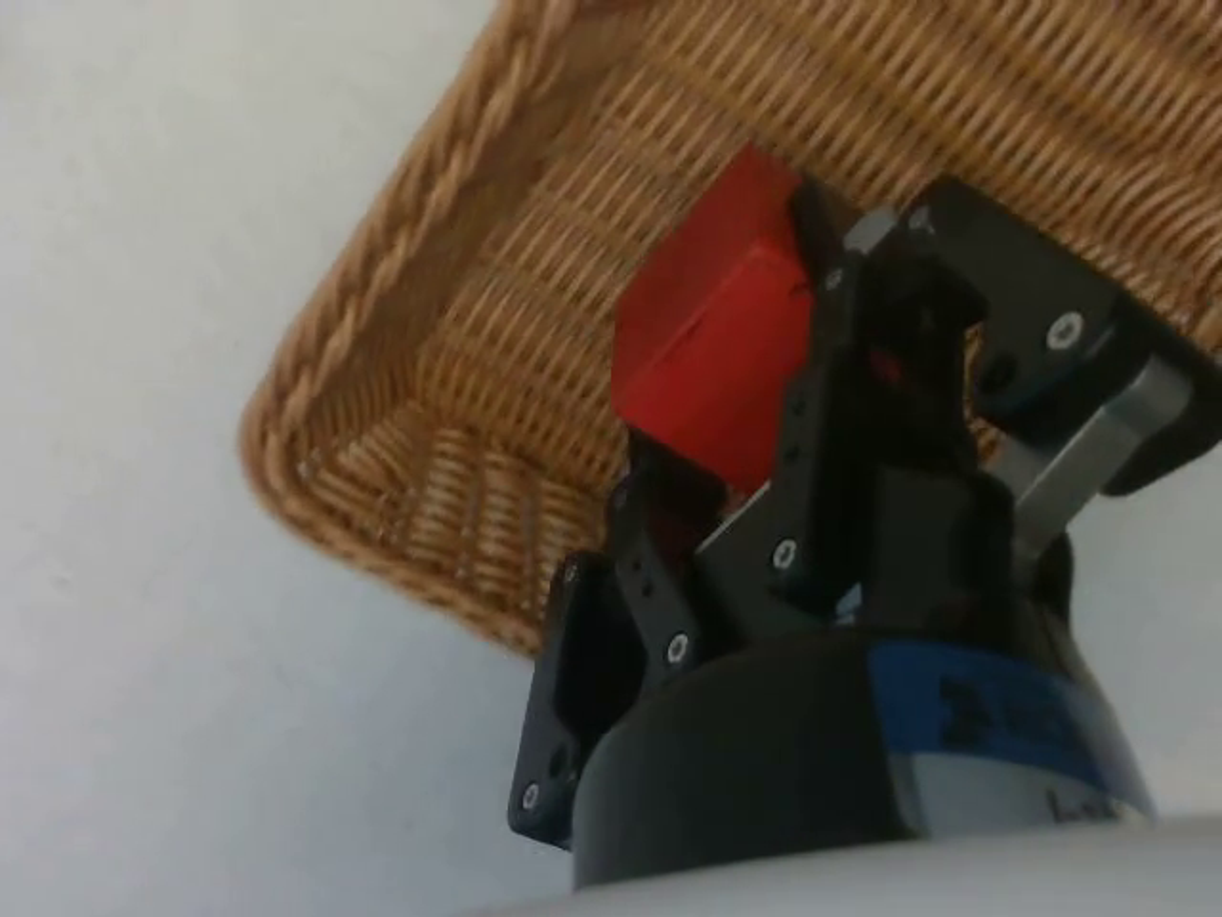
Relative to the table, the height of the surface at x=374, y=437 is 34 millimetres.
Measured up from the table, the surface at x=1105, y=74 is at 16 millimetres.
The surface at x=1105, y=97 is 16 millimetres above the table.
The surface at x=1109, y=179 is 18 millimetres above the table.
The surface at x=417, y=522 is 48 millimetres above the table.
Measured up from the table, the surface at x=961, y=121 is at 15 millimetres.
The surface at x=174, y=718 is 0 millimetres above the table.
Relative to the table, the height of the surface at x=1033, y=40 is 16 millimetres.
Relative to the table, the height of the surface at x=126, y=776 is 0 millimetres.
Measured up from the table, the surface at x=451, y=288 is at 18 millimetres.
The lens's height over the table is 313 millimetres.
